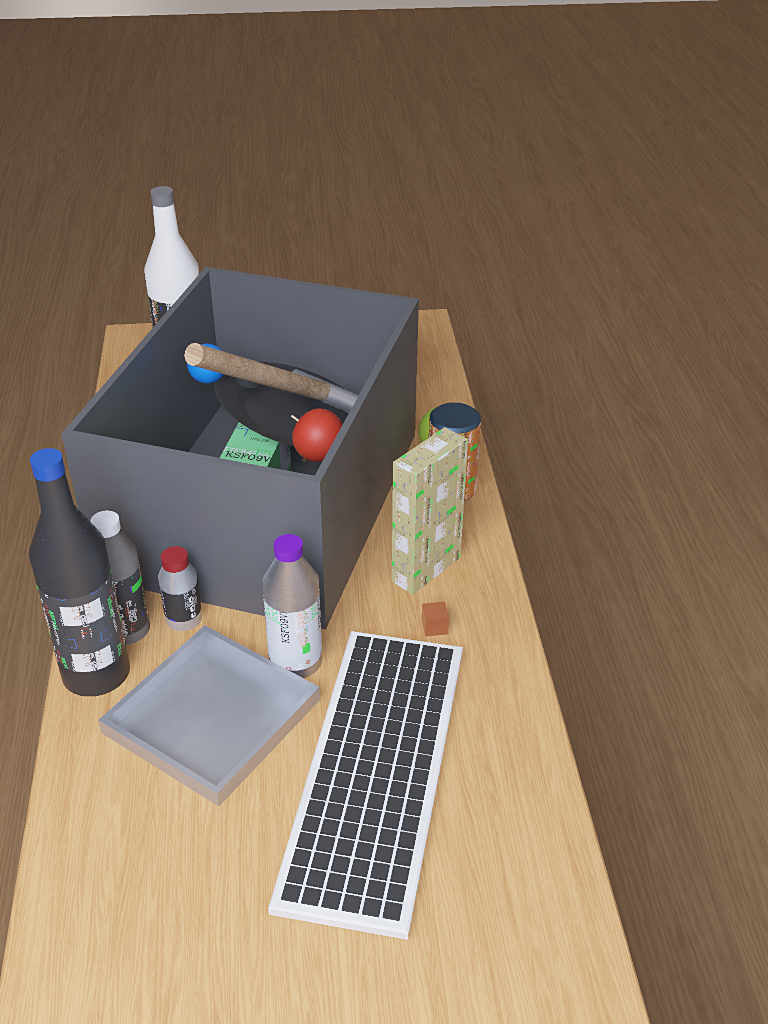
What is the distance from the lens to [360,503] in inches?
54.38

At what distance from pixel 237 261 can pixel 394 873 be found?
8.844 ft

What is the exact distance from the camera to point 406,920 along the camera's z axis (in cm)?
103.3

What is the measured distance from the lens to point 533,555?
246.6 cm

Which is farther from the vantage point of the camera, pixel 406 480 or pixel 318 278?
pixel 318 278

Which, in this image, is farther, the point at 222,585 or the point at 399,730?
the point at 222,585

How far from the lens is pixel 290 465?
5.002 feet

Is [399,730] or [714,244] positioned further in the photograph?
[714,244]

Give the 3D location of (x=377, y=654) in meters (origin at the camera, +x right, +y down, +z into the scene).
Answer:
(-0.007, 0.160, 1.278)

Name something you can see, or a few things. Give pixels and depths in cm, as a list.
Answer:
- tray [210, 713]: 123.0 cm
- bottle [75, 586]: 114.6 cm

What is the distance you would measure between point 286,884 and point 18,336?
2.43 m

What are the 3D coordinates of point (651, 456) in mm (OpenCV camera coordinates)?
(643, -133, 2739)

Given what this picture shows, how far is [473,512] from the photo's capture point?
149.5cm

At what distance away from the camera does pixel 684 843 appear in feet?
6.29

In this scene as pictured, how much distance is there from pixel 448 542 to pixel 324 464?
23.9 centimetres

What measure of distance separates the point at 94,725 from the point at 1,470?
1.61 metres

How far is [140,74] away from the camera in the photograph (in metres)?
4.72

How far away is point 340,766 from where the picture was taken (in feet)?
3.81
